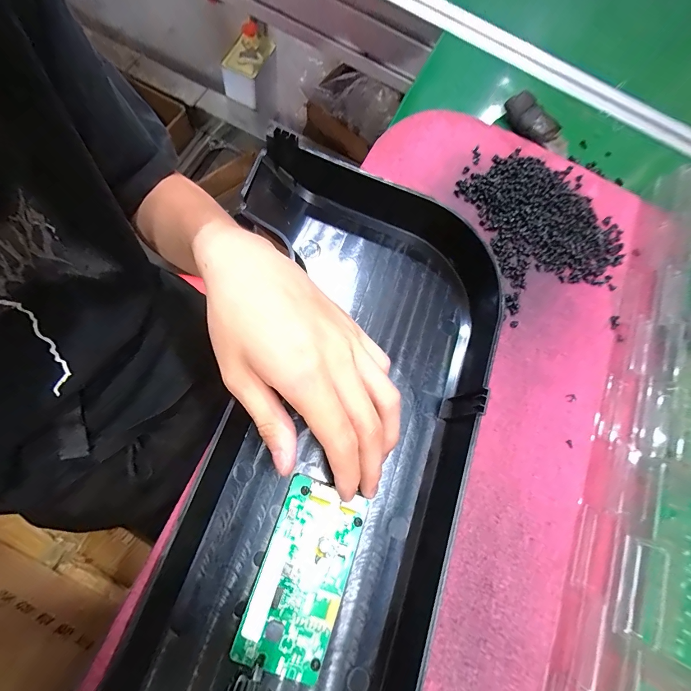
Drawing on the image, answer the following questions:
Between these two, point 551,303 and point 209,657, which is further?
point 551,303

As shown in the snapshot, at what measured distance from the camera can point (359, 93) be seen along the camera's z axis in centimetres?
91.7

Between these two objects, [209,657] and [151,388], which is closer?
[209,657]

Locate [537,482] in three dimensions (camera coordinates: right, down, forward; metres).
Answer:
(0.133, 0.095, 0.243)

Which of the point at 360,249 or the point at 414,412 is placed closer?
the point at 414,412

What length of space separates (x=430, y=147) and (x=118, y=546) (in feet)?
2.785

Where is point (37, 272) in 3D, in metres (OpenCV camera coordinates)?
(-0.241, -0.057, 0.275)

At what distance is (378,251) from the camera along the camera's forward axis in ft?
0.888

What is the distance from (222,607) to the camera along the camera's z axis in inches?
7.56

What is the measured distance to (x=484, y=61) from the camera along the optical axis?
0.358 m

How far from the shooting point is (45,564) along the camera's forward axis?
2.031 ft

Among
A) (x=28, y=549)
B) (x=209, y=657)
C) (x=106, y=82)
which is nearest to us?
(x=209, y=657)

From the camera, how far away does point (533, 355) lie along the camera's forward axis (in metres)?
0.268

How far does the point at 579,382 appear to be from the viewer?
0.875 ft

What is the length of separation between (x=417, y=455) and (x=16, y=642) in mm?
593

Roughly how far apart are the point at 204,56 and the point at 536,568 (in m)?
1.858

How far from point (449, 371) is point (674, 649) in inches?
7.96

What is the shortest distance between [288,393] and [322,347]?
0.093ft

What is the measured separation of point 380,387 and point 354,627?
0.139 meters

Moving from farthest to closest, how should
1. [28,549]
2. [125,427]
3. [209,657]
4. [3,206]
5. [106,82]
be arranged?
[28,549], [125,427], [106,82], [3,206], [209,657]

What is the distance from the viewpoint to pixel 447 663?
8.12 inches

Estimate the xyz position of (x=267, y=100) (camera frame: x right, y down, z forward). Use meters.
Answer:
(-0.252, -0.794, 1.137)

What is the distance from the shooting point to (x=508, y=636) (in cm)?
21.6
